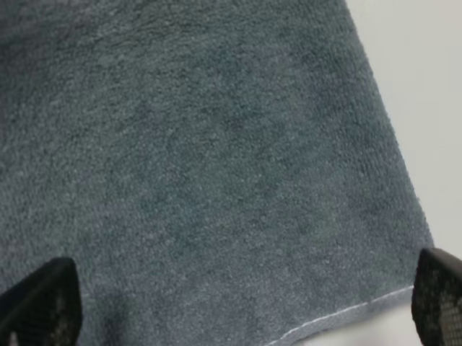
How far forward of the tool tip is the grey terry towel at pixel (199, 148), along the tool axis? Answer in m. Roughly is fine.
0.06 m
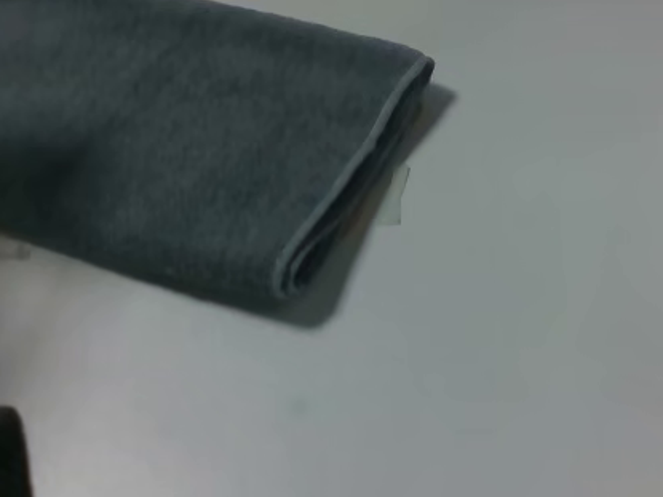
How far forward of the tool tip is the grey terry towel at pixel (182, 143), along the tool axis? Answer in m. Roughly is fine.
0.39 m
